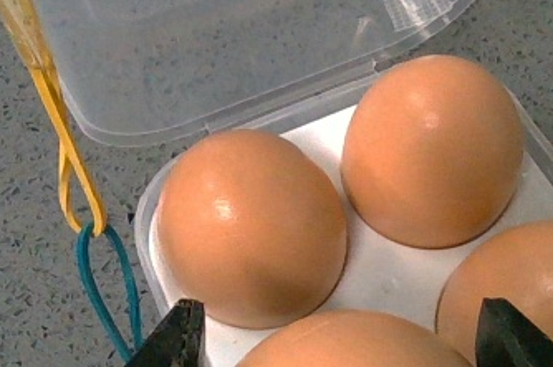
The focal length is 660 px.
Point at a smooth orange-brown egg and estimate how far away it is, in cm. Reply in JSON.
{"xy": [434, 138], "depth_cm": 13.7}
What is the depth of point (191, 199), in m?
0.131
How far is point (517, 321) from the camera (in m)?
0.091
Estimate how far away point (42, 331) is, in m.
0.177
